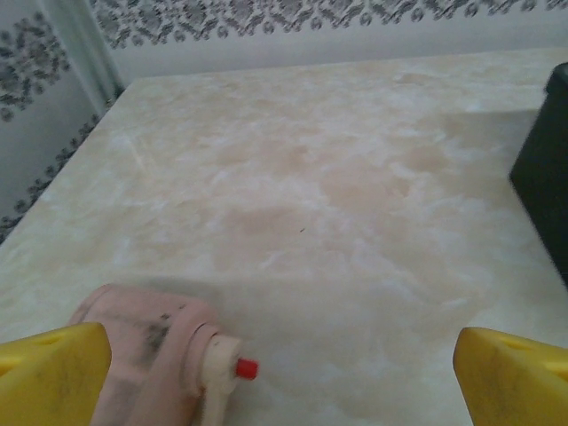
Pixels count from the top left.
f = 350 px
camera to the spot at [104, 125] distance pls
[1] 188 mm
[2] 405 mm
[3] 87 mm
2

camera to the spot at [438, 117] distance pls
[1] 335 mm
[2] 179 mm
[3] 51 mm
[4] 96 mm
1

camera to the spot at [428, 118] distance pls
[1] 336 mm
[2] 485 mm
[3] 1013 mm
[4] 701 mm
1

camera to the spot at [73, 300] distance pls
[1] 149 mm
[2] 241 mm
2

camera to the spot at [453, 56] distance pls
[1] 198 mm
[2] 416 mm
2

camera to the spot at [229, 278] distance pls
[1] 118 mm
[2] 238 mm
2

